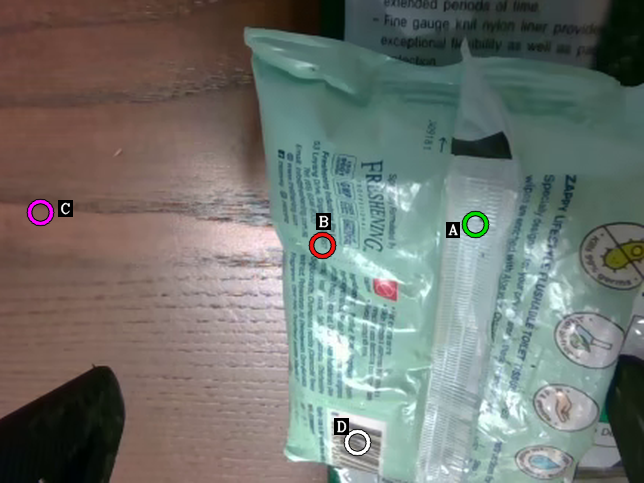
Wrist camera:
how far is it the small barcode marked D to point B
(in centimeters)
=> 6.3cm
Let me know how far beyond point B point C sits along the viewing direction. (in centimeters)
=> 4.4cm
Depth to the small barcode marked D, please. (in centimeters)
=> 13.1cm
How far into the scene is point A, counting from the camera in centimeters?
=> 8.6cm
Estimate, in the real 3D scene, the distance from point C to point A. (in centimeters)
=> 12.3cm
